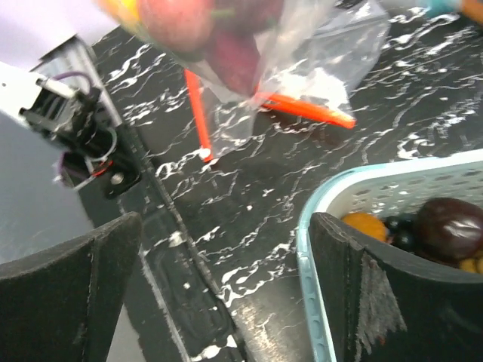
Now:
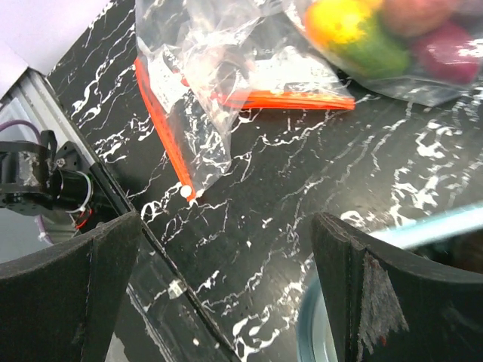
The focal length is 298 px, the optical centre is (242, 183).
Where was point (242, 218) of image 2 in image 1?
[247, 186]
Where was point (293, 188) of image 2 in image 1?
[294, 168]
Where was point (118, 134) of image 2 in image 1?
[149, 103]
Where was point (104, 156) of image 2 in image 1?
[132, 119]
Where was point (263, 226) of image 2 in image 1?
[264, 195]
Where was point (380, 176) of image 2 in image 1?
hidden
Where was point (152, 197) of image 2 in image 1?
[169, 159]
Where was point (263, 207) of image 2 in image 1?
[266, 179]
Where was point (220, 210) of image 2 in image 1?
[229, 178]
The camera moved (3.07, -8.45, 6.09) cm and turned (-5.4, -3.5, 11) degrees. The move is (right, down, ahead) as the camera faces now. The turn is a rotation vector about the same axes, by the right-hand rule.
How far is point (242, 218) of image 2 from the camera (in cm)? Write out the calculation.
In image 1: (247, 186)
Lens distortion: small
Corrected for the turn = (247, 186) rotated by (5.4, 3.5, -11) degrees = (263, 155)
Parallax in y = 155 - 218 = -63 px
Pixels from centre = 155 - 183 = -28 px
Depth = (focal length · move down - pixels from centre · move ahead) / parallax = (298 · (-8.45) - (-28) · 6.09) / (-63) = (-2518.1 - (-170.52)) / (-63) = -2347.58 / (-63) = 37.3 cm
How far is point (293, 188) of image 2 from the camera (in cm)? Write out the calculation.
In image 1: (294, 168)
Lens distortion: small
Corrected for the turn = (294, 168) rotated by (5.4, 3.5, -11) degrees = (307, 128)
Parallax in y = 128 - 188 = -60 px
Pixels from centre = 128 - 183 = -55 px
Depth = (focal length · move down - pixels from centre · move ahead) / parallax = (298 · (-8.45) - (-55) · 6.09) / (-60) = (-2518.1 - (-334.95)) / (-60) = -2183.15 / (-60) = 36.4 cm
